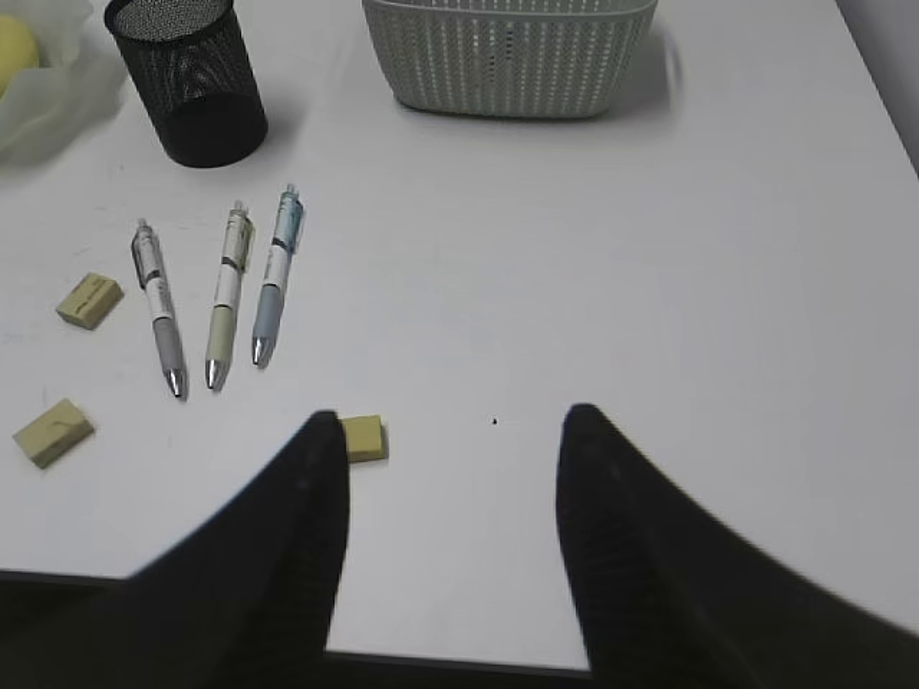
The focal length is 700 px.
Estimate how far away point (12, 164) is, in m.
0.51
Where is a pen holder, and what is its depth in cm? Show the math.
Location: (188, 79)
Endpoints: (137, 91), (248, 60)
Span in pixels = sqrt((248 - 137)^2 + (91 - 60)^2) = 115 px
True span ≈ 7.4 cm
Depth = focal length * true span / span in pixels = 700 * 7.4 / 115 = 45.0 cm
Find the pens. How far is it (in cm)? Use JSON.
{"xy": [227, 287], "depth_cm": 43.2}
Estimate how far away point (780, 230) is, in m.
0.45
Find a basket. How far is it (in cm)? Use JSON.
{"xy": [503, 59], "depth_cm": 47.9}
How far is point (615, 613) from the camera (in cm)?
8.9
